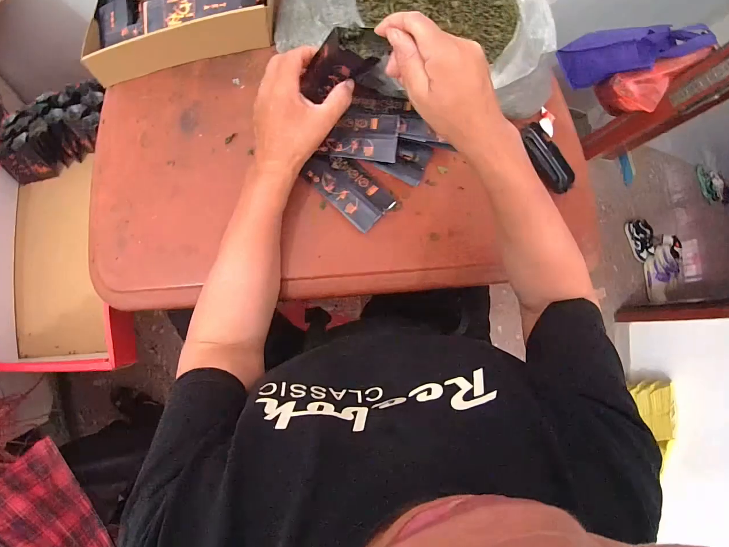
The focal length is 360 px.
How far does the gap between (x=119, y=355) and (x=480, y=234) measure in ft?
1.818

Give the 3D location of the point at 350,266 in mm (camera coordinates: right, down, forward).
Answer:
(-17, -9, 415)

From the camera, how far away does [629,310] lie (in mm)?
1509

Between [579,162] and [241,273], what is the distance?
0.544 m

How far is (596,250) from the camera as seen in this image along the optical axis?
19.57 inches

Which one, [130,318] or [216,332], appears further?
[130,318]

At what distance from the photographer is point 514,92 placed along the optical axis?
418 mm

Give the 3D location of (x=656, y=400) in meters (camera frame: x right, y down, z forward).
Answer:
(1.281, 0.542, 1.061)

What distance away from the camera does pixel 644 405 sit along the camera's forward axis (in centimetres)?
107.6

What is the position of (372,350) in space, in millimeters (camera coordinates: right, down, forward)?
(8, 71, 321)

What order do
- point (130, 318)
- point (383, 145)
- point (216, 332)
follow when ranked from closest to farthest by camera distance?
point (216, 332), point (383, 145), point (130, 318)

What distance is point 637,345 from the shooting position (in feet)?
4.385

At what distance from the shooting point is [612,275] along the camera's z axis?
4.961 feet

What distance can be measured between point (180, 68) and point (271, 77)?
20.7 centimetres

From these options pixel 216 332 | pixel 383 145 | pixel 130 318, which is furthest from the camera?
pixel 130 318

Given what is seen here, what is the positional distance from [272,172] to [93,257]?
28.0cm

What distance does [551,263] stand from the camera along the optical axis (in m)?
0.300

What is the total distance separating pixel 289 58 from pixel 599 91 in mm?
764

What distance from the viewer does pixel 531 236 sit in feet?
0.965

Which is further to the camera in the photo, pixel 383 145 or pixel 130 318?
pixel 130 318

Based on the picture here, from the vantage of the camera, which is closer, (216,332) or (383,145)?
(216,332)

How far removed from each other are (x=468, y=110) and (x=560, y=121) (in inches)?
15.44

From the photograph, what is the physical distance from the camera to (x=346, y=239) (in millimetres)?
409
